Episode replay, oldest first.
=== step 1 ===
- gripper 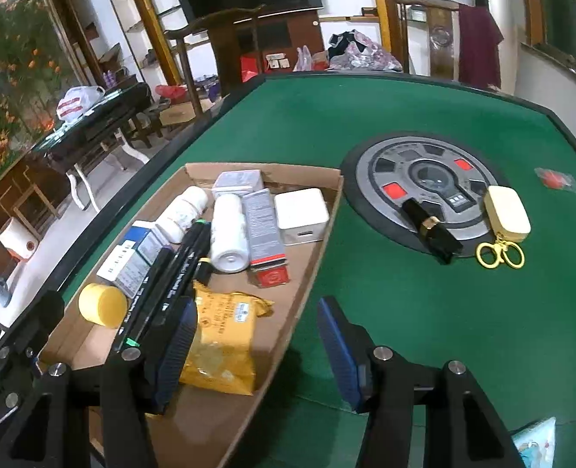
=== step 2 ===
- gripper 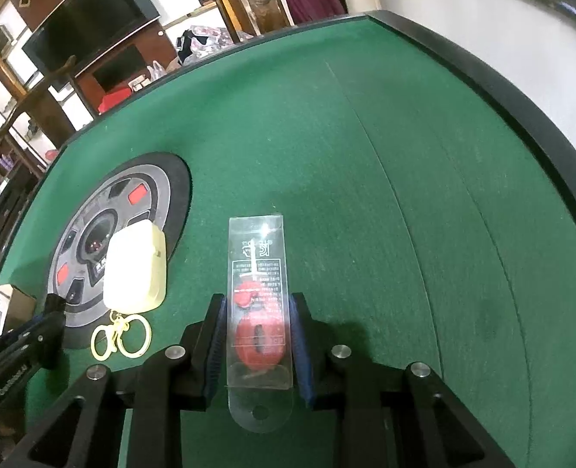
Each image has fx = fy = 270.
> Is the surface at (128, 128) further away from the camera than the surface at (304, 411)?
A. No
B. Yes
B
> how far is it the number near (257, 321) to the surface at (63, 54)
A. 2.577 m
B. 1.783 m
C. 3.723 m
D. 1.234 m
A
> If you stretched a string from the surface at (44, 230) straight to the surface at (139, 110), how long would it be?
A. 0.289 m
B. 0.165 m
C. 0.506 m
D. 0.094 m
A
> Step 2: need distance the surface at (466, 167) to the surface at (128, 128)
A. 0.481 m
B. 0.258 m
A
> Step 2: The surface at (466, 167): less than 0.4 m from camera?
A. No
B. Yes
B
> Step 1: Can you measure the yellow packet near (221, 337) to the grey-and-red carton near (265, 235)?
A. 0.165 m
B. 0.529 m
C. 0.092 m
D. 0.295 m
C
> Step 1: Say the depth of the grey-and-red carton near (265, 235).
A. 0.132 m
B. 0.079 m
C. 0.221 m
C
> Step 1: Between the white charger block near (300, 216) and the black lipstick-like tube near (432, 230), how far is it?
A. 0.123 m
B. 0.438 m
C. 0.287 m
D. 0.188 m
A
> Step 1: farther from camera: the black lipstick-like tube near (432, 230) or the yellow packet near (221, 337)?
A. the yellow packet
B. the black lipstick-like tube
B
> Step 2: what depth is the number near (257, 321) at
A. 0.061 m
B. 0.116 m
B
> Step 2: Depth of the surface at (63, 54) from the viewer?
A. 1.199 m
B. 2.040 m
A
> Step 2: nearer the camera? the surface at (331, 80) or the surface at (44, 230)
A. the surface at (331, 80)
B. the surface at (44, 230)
A
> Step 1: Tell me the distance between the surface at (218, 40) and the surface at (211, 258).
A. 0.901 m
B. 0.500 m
A
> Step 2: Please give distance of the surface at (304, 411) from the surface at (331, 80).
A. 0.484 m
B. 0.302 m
B
